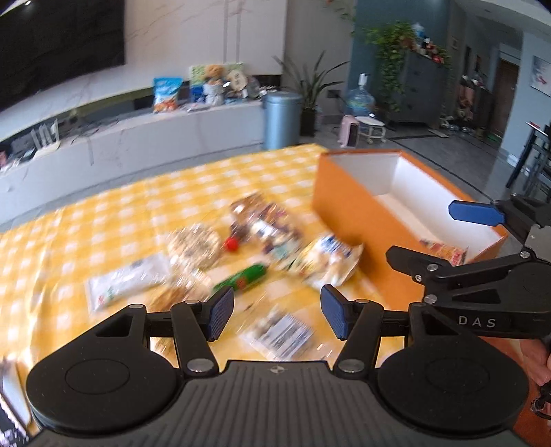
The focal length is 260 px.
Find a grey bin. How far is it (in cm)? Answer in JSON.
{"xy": [284, 106], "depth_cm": 149.3}
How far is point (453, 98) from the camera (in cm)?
315.6
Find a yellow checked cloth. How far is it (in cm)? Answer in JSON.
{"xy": [123, 211], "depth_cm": 44.6}
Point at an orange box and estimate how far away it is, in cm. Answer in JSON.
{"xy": [393, 191], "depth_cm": 52.9}
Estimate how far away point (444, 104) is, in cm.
281.4
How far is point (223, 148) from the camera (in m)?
1.66
